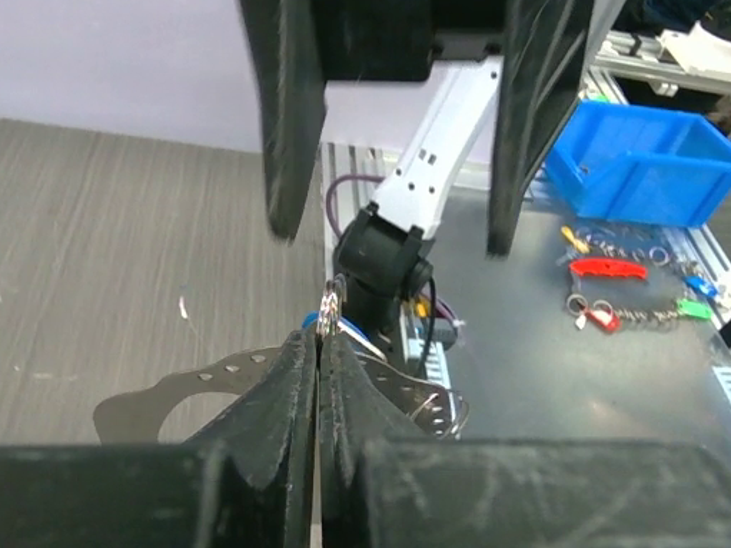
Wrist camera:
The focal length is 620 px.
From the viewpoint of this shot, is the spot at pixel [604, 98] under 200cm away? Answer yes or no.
yes
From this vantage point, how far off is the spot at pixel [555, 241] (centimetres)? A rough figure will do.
It's roughly 86cm from the lens.
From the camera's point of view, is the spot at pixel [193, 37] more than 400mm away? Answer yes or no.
yes
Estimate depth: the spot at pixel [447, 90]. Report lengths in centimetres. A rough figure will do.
Estimated at 54cm.
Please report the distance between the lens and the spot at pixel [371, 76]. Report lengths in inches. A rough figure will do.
The depth is 9in.
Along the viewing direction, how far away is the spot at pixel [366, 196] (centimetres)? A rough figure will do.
It's roughly 83cm from the lens.
